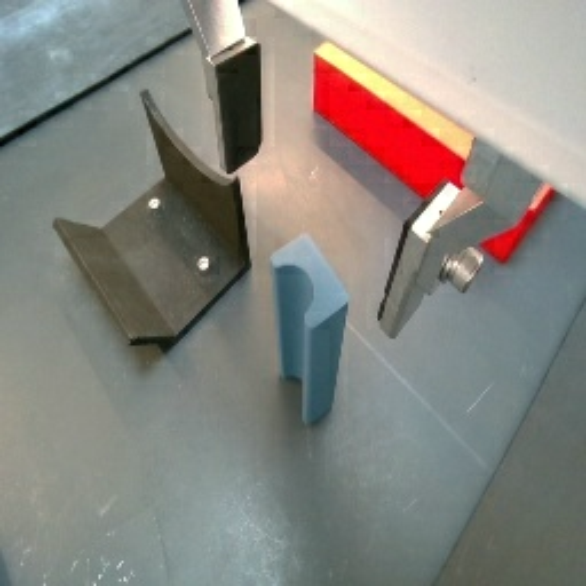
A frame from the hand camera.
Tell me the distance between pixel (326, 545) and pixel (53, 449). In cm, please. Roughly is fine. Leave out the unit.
19
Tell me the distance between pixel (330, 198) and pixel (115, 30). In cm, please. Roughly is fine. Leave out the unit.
32
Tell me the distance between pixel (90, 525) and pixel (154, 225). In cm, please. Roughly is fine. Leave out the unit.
18
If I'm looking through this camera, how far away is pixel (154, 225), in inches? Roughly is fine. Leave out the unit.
13
